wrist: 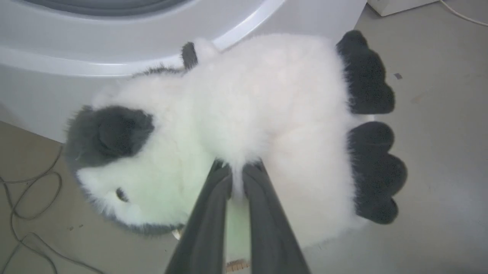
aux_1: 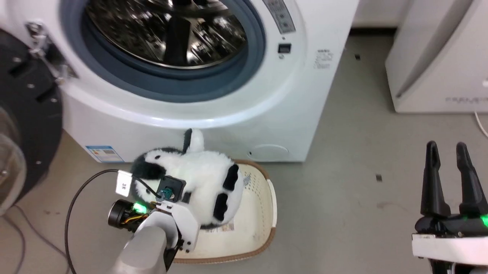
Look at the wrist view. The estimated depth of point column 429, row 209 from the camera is 37.6 centimetres.
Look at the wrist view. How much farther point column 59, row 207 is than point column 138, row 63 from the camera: 19.3 centimetres.
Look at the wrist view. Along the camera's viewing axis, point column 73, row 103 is 30.1 centimetres out.
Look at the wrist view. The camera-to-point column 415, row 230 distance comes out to 36.4 centimetres.
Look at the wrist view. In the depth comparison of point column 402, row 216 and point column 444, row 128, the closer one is point column 402, row 216.
